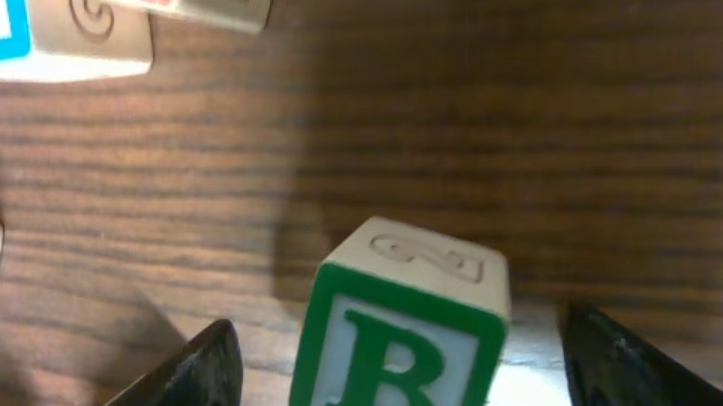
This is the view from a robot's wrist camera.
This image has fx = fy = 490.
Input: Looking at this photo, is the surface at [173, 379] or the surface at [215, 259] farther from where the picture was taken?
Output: the surface at [215, 259]
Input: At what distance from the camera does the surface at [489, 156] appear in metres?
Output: 0.095 metres
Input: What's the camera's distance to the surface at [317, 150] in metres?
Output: 0.105 metres
